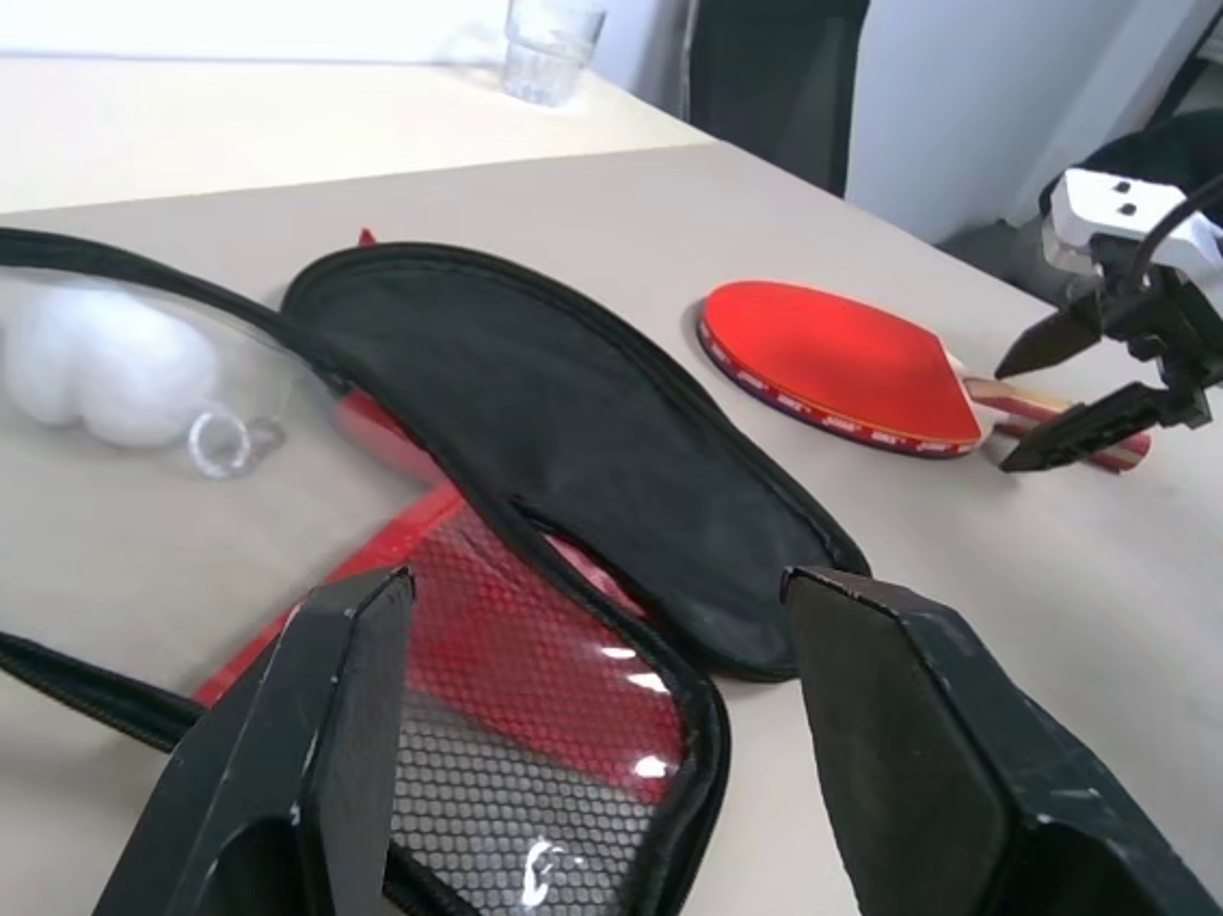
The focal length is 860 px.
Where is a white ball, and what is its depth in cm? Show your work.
Pixel: (96, 357)
Edges: (90, 429), (131, 297)
Size in the image = √((131 - 90)² + (429 - 297)²) = 138 px
Physical size ≈ 4.6 cm
Distance = focal length · physical size / size in the image = 860 · 4.6 / 138 = 28.7 cm
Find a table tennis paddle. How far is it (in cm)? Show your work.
Pixel: (841, 366)
Edges: (701, 304), (981, 424)
Size in the image = √((981 - 701)² + (424 - 304)²) = 305 px
Physical size ≈ 15.3 cm
Distance = focal length · physical size / size in the image = 860 · 15.3 / 305 = 43.1 cm
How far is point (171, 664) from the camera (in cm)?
21.8
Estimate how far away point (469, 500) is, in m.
0.285
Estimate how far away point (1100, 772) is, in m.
0.063
